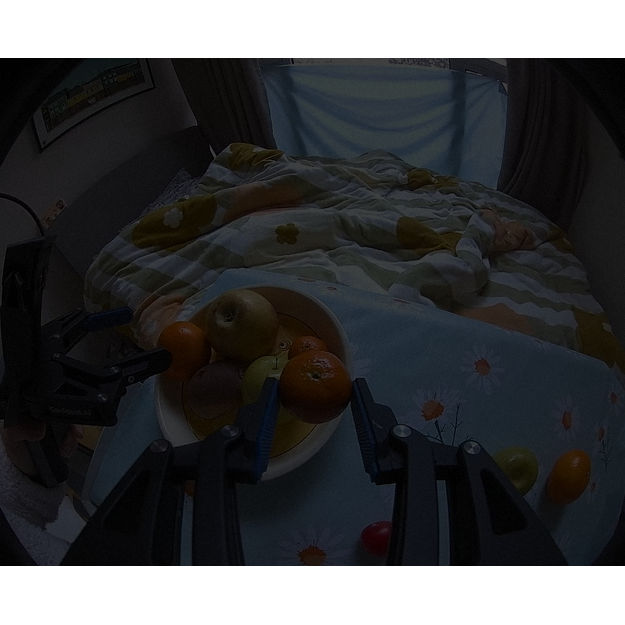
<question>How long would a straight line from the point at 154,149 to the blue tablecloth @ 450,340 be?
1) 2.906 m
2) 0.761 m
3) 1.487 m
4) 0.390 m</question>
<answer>3)</answer>
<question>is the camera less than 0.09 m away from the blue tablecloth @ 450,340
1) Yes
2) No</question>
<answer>2)</answer>
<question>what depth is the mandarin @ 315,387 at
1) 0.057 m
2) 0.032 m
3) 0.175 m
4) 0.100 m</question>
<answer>4)</answer>
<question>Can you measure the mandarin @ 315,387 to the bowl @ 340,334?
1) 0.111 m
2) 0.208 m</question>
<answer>1)</answer>
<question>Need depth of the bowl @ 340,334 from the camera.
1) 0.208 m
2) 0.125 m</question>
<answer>1)</answer>
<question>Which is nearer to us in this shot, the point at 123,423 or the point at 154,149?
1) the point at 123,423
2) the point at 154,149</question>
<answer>1)</answer>
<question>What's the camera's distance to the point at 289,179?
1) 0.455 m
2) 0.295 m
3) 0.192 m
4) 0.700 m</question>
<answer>4)</answer>
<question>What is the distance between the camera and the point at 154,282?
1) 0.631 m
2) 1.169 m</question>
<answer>1)</answer>
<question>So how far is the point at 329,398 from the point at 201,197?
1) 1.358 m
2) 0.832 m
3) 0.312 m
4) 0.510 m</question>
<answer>2)</answer>
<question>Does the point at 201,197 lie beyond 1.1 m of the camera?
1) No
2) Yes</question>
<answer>1)</answer>
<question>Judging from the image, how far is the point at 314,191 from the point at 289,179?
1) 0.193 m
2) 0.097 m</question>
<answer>2)</answer>
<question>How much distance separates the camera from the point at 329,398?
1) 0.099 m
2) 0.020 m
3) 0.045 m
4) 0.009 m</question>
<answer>1)</answer>
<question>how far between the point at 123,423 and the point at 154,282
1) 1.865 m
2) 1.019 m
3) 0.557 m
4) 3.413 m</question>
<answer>3)</answer>
